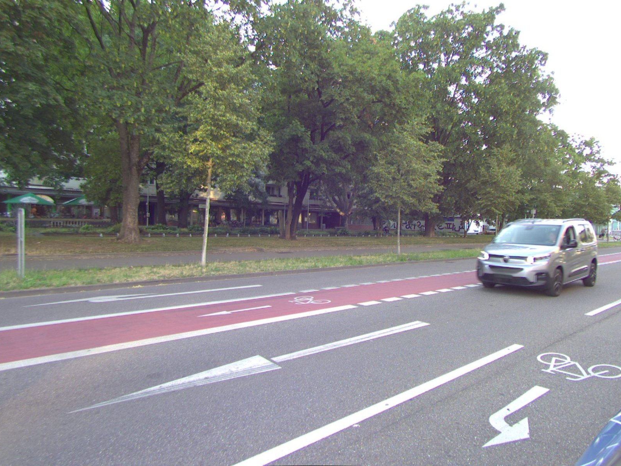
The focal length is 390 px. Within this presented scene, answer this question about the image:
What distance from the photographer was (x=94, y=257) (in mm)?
14216

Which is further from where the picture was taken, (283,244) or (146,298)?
(283,244)

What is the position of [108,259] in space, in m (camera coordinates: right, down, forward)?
(-7.21, 0.90, 13.79)

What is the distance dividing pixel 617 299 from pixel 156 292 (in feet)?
33.6

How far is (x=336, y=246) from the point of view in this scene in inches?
866

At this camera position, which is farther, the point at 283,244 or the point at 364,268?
the point at 283,244

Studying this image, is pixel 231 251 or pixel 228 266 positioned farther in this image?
pixel 231 251

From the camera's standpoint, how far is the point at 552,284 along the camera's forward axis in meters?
8.77

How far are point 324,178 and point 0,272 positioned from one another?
17.8m

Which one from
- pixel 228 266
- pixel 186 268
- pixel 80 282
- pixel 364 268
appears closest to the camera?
pixel 80 282

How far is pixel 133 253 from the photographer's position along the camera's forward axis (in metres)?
15.1

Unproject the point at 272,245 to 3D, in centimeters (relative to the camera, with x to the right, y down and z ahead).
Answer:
(-197, 62, 2014)

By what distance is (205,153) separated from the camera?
12460 mm

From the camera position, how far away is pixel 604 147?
2155 inches

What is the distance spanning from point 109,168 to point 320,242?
12006mm

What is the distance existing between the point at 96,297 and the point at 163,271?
132 inches

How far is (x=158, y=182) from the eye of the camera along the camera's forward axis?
12.6 metres

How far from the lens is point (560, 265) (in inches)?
360

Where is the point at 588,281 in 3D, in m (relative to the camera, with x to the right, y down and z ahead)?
(7.94, 1.34, 10.96)

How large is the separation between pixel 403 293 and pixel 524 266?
2896 millimetres

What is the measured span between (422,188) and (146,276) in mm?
13069

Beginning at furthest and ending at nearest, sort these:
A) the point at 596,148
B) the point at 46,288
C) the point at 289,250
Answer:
1. the point at 596,148
2. the point at 289,250
3. the point at 46,288

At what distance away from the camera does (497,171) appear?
81.8 ft
